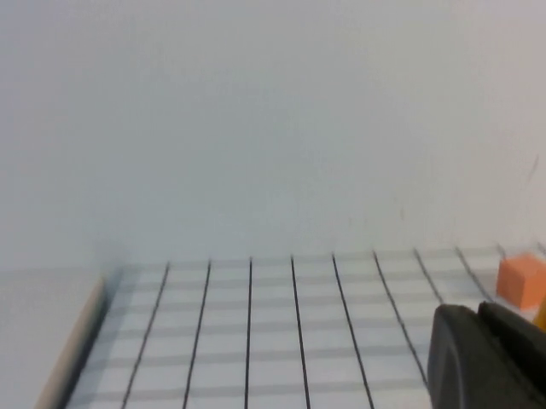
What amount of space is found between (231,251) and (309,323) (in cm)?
16.8

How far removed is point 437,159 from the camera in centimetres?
58.9

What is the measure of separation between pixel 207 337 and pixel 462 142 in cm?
34.8

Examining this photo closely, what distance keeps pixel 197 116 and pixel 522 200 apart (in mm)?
388

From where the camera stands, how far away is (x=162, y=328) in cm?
50.3

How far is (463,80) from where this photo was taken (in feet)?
1.805

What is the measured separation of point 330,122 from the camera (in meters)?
0.565

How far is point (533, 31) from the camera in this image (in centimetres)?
53.0

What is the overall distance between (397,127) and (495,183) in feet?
0.457

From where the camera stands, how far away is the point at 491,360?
0.288ft

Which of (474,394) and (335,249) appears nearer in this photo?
(474,394)

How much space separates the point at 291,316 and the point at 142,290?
0.558ft

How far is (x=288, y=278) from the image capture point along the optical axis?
577mm

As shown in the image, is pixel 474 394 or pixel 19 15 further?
pixel 19 15

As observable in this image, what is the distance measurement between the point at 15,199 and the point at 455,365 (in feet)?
1.960

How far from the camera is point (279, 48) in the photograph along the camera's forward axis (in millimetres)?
527

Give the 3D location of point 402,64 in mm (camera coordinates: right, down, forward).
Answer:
(131, -151, 540)

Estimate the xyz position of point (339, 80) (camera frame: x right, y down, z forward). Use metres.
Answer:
(0.067, -0.136, 0.545)

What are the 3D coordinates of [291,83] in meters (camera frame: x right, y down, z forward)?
(0.017, -0.133, 0.544)

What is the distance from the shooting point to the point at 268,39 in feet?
1.717

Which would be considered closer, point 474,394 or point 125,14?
point 474,394
